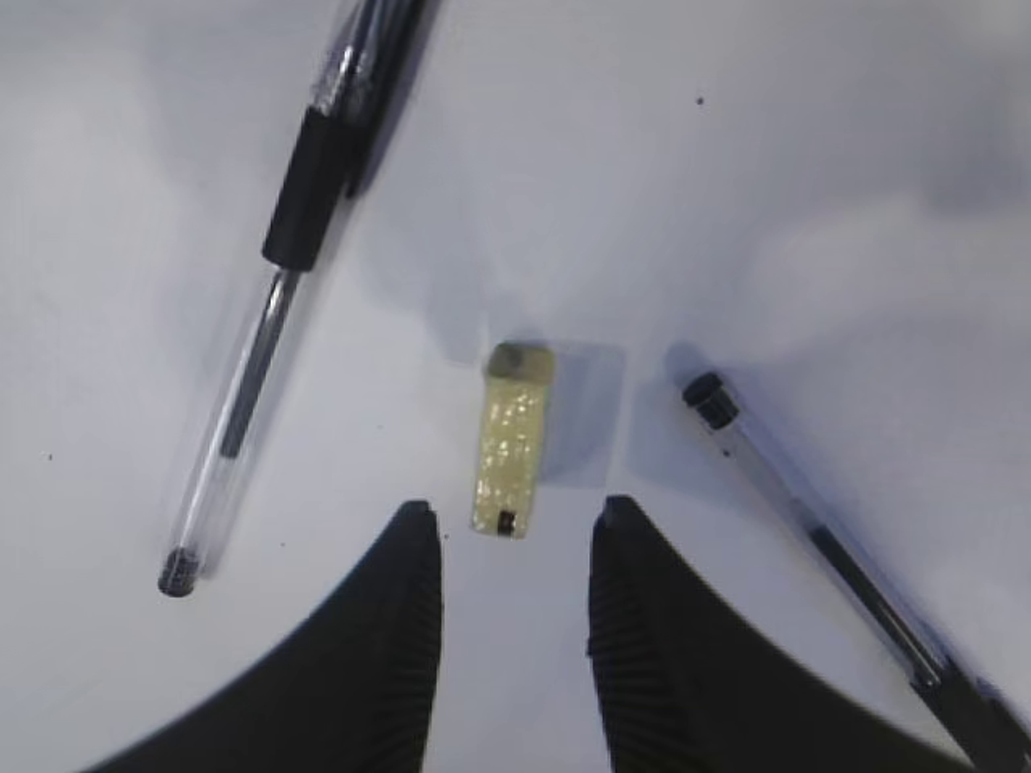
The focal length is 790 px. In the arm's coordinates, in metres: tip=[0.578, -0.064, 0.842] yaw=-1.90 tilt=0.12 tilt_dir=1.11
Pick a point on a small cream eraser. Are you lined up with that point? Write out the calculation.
Small cream eraser: at (513, 437)
Spot straight below the gripper: (524, 438)
Error right in the image ≈ -0.002 m
Error up in the image ≈ 0.000 m
Image right, in the arm's axes = (cos(yaw), sin(yaw)) = (cos(-1.90), sin(-1.90)) = (-0.323, -0.946)
Image up, in the arm's axes = (-sin(yaw), cos(yaw)) = (0.946, -0.323)
Move = error right × image right + error up × image up = -0.002 × (-0.323, -0.946) + 0.000 × (0.946, -0.323) = (0.001, 0.002) m
Target = tip + move = (0.578, -0.064) + (0.001, 0.002) = (0.579, -0.062) m
Distance to move = √(0.001² + 0.002²) = 0.002 m
Lined up (within 0.02 m)? 0.002 < 0.02, so yes
